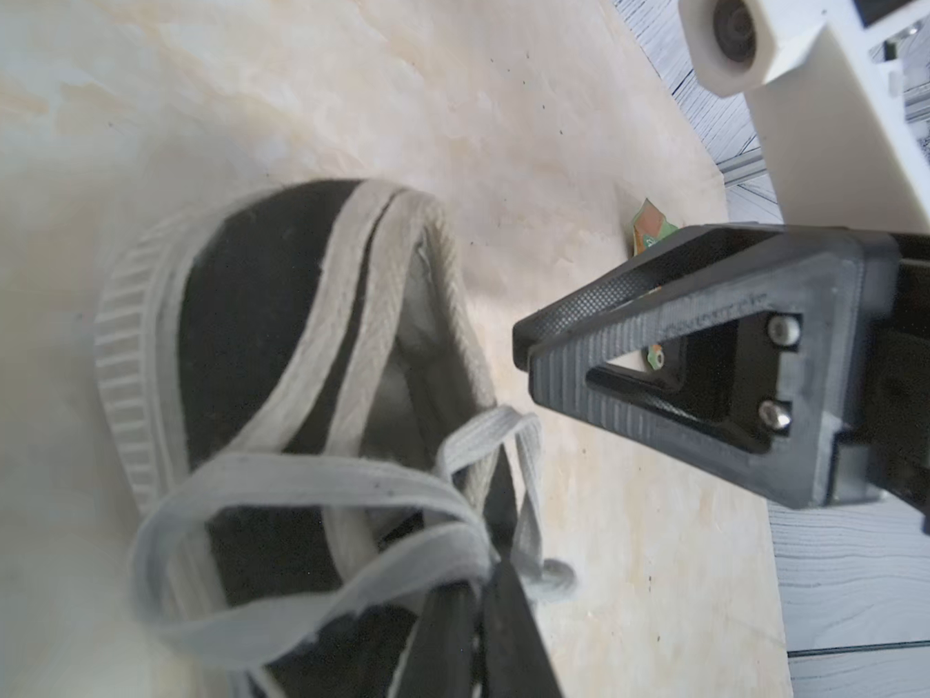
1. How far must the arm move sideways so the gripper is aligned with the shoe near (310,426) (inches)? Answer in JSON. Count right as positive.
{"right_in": -1.0}
